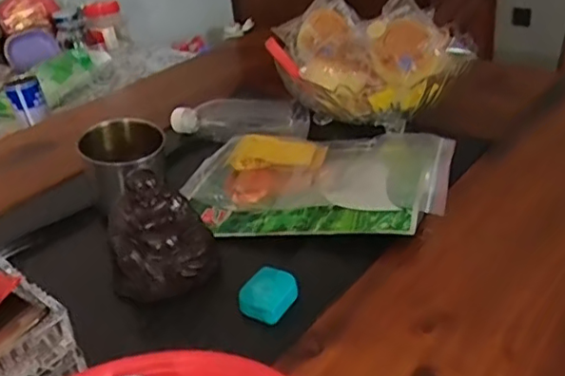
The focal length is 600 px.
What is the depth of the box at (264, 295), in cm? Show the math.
Edges: (287, 271), (248, 318)
Real span ≈ 5.0 cm
Span in pixels = √((287 − 248)² + (318 − 271)²) = 61 px
Depth = focal length × real span / span in pixels = 600 × 5.0 / 61 = 49.2 cm
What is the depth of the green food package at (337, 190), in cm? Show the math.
Edges: (179, 190), (448, 187)
Real span ≈ 28.3 cm
Span in pixels = √((448 − 179)² + (190 − 187)²) = 269 px
Depth = focal length × real span / span in pixels = 600 × 28.3 / 269 = 63.1 cm
